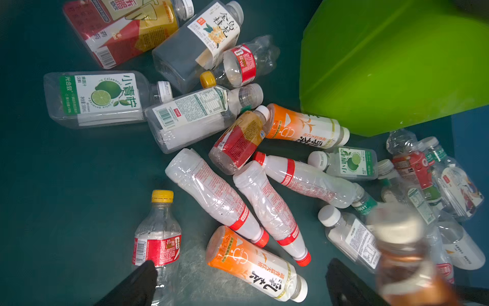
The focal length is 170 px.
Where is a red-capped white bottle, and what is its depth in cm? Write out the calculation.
Pixel: (272, 211)
Edges: (242, 167), (307, 264)
Size in pixels = √((307 − 242)² + (264 − 167)²) = 117 px
True size ≈ 20.5 cm
Distance = focal length × true size / size in pixels = 170 × 20.5 / 117 = 29.8 cm
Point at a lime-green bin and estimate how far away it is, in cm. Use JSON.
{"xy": [394, 59], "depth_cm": 21.8}
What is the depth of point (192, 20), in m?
0.284
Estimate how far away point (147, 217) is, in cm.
23.7
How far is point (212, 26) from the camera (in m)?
0.291
